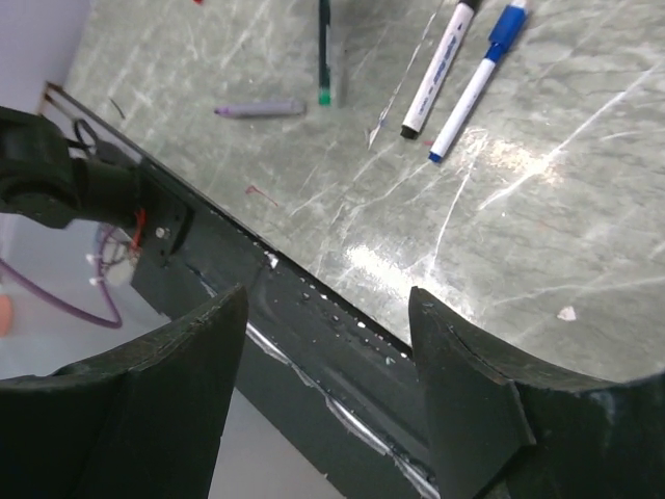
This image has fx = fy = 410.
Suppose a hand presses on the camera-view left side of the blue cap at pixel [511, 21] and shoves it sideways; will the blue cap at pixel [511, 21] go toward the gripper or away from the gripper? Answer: away from the gripper
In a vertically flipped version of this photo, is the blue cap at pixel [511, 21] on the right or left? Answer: right
